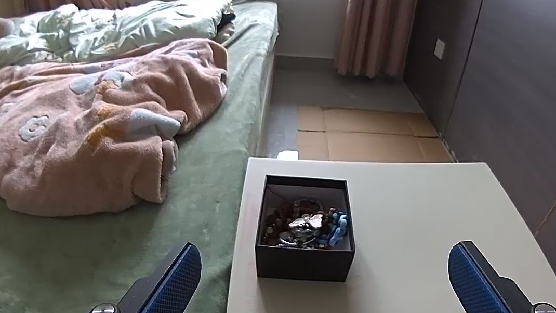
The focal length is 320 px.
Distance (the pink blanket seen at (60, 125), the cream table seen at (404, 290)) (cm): 56.3
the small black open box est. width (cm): 11.0
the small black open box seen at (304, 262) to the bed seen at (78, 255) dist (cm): 29.9
